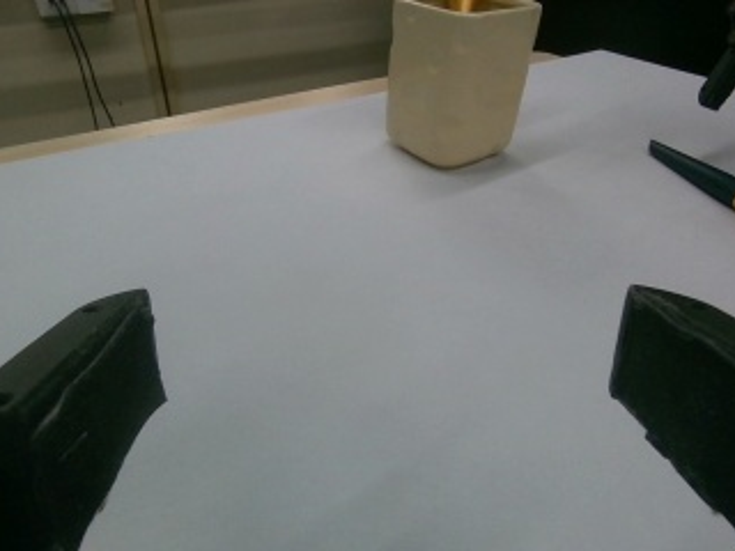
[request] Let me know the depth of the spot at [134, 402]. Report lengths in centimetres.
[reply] 8.1 cm.
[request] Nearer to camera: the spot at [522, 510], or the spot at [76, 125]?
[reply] The spot at [522, 510].
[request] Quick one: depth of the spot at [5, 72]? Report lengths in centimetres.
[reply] 113.7 cm.
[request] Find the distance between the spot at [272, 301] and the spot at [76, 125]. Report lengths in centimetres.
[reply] 132.7 cm.
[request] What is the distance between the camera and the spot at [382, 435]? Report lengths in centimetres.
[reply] 19.7 cm.
